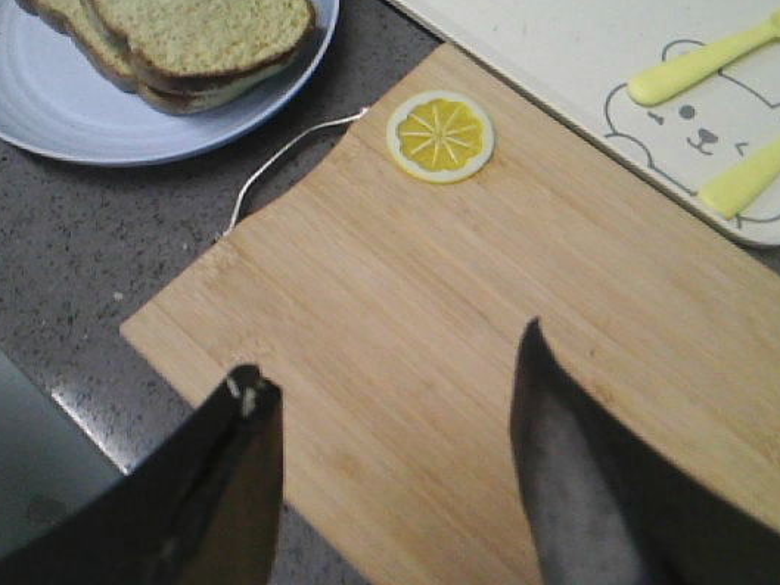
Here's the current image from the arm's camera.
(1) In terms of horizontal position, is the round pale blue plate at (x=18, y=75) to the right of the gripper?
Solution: Nope
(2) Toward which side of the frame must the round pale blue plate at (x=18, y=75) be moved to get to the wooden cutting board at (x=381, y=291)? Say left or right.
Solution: Right
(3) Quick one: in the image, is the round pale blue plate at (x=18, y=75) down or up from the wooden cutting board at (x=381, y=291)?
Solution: Up
